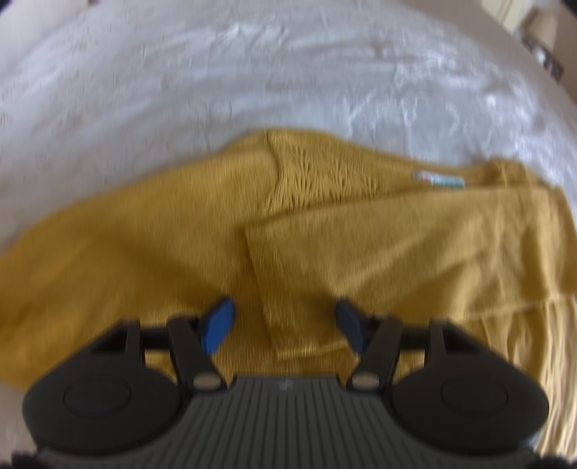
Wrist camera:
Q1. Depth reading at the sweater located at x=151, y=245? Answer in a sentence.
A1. It's roughly 14.9 centimeters from the lens.

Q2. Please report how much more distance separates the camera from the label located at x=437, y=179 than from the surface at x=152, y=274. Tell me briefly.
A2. 5.3 centimeters behind.

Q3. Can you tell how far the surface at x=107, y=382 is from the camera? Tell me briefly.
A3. About 5.2 centimeters from the camera.

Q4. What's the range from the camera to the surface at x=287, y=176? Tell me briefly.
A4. Somewhere near 17.4 centimeters.

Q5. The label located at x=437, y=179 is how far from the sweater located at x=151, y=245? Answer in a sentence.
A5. It's about 22.2 centimeters.

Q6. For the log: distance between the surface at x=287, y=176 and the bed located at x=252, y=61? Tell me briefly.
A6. Roughly 17.7 centimeters.

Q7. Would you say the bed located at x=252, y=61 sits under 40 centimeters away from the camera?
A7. Yes

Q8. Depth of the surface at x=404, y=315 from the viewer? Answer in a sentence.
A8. I'd say 14.9 centimeters.

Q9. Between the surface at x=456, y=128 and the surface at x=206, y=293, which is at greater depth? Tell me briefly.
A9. Looks like the surface at x=456, y=128.

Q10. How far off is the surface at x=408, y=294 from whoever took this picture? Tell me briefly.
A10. 15.5 centimeters or so.

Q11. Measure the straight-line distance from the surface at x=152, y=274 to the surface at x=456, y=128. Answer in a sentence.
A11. The distance is about 31.6 centimeters.

